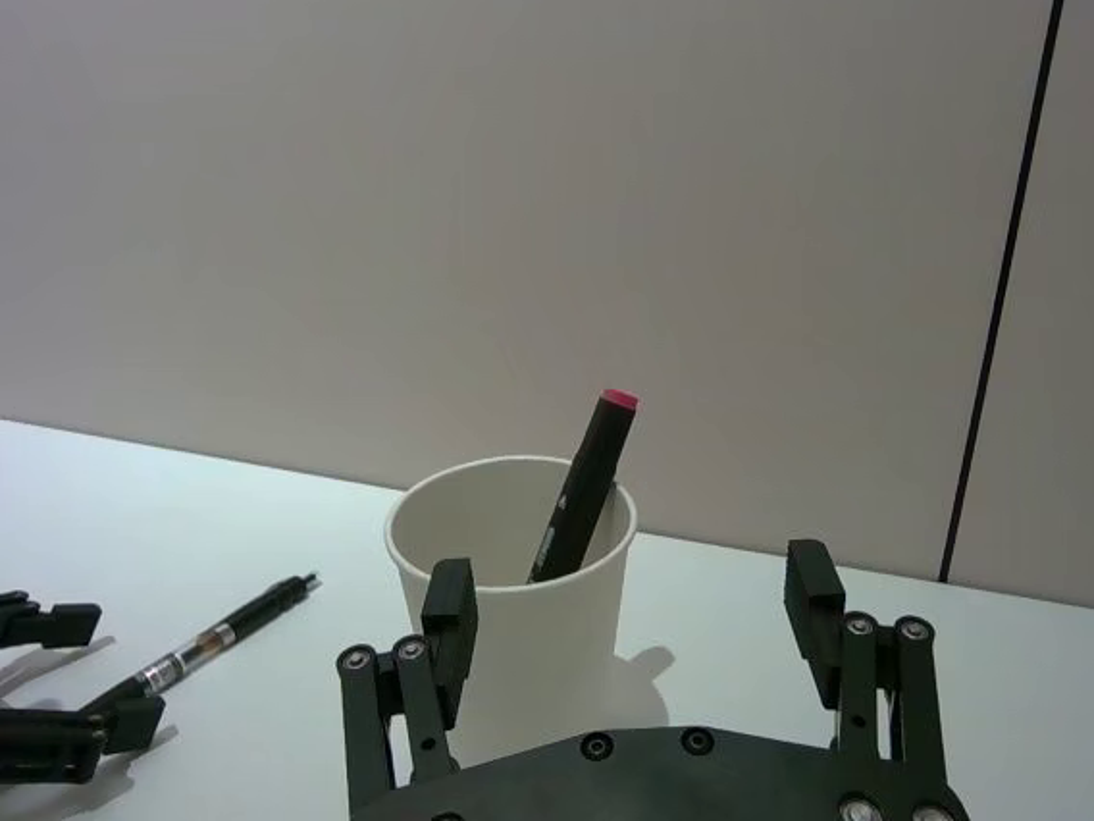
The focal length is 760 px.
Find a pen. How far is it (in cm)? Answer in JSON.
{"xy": [156, 677], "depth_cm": 33.3}
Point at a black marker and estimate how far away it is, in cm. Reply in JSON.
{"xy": [588, 482], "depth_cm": 28.2}
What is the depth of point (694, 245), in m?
0.39
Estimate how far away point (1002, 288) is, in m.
0.35
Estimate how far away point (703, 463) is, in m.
0.43
